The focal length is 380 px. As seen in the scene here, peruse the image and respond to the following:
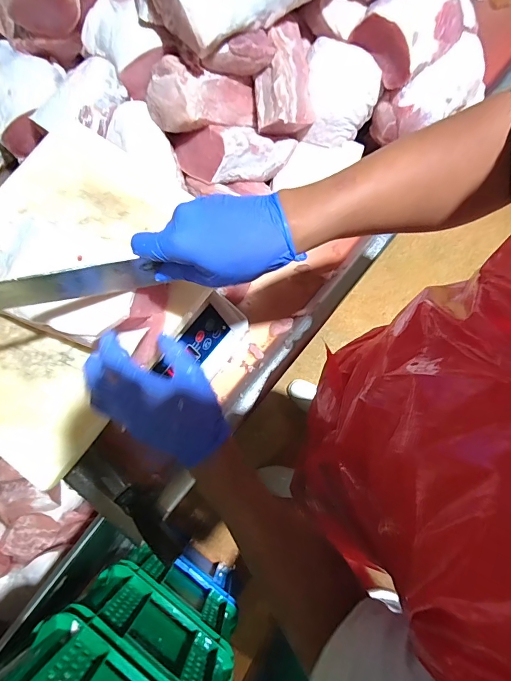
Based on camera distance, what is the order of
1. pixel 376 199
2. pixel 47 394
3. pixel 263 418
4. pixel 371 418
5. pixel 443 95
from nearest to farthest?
pixel 371 418, pixel 376 199, pixel 47 394, pixel 443 95, pixel 263 418

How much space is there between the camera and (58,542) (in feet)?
3.058

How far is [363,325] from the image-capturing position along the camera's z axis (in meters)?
1.539

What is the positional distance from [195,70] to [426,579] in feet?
2.127

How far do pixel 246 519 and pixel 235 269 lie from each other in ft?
0.798

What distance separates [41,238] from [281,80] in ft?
1.311

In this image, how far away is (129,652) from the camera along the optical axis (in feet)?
1.918

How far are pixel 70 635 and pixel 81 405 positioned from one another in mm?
431

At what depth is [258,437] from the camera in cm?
138.8

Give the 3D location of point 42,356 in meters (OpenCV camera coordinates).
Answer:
(-0.251, 0.022, 0.442)

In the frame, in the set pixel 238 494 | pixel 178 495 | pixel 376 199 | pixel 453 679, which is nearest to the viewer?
pixel 453 679

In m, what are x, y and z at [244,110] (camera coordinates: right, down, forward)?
(-0.017, -0.345, 0.606)

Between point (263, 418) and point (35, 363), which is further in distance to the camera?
point (263, 418)

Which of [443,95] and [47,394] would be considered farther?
[443,95]

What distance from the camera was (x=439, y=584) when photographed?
16.2cm

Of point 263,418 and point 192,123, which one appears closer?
point 192,123

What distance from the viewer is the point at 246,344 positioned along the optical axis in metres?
0.622

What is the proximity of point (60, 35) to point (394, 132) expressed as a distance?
0.549m

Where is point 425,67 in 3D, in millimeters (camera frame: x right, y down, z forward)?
(260, -412, 617)

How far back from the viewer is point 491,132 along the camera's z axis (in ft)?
1.018

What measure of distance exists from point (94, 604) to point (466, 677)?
737 millimetres

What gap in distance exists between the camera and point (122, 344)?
0.390m

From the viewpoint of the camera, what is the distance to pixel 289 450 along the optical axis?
1.398 m
